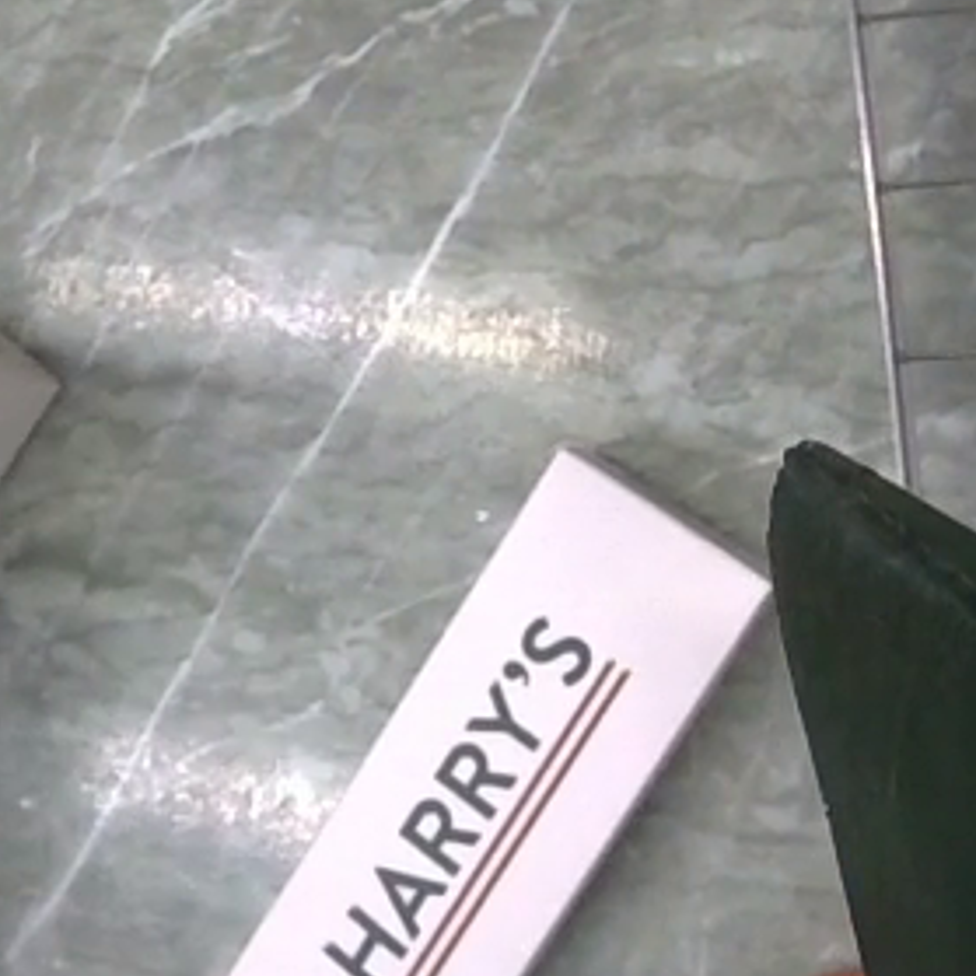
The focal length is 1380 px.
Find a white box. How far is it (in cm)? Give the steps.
Position in the image: (554, 694)
Edge pixels: (371, 748), (581, 881)
Size in pixels = sqrt((581 - 371)^2 + (881 - 748)^2) = 249 px
True size ≈ 5.6 cm
Depth = focal length * true size / size in pixels = 1380 * 5.6 / 249 = 31.0 cm
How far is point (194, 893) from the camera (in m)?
0.368
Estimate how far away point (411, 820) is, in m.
0.317
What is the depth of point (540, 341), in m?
0.359
